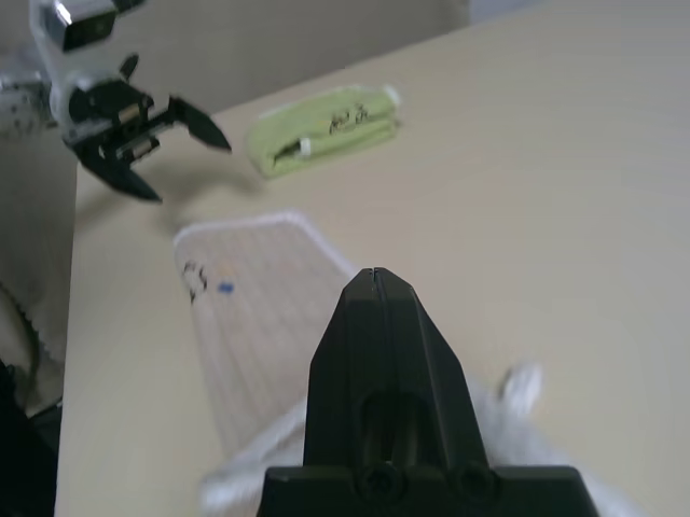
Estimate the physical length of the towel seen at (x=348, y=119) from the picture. 16.5 centimetres.
